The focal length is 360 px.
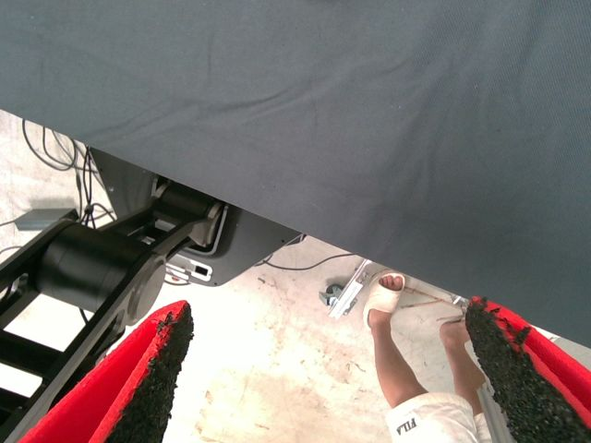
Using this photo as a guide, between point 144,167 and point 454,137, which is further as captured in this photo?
point 144,167

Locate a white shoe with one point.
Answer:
(383, 300)

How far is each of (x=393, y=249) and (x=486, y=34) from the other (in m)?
0.165

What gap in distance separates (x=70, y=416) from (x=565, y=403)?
0.088 metres

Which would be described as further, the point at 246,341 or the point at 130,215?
the point at 246,341

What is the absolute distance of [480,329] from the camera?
8.9 cm

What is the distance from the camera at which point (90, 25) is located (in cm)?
24.2

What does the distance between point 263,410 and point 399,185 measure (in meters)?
1.939

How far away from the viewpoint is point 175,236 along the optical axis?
0.756 meters

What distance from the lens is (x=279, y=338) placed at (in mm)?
1667

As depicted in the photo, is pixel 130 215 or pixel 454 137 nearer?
pixel 454 137

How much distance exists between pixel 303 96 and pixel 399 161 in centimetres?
8.4

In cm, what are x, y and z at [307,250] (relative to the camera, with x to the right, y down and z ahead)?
(2.4, 14.0, 146.3)

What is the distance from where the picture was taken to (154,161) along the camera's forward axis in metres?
0.285

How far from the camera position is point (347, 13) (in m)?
0.223

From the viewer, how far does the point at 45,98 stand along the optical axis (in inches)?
10.68

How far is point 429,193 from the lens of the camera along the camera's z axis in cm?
26.9

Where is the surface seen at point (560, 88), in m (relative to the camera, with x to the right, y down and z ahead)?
(0.166, -0.082, 0.225)
